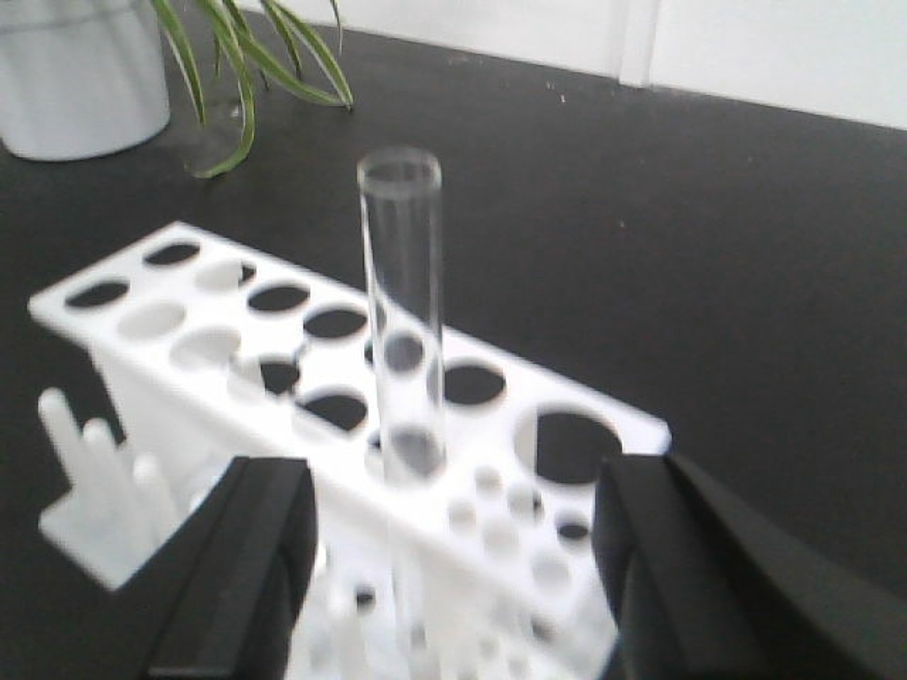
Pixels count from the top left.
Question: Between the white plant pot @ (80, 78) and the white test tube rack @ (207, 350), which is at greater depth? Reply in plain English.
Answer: The white plant pot, it's more distant.

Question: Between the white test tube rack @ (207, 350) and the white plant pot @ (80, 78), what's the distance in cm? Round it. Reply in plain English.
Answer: 39cm or so.

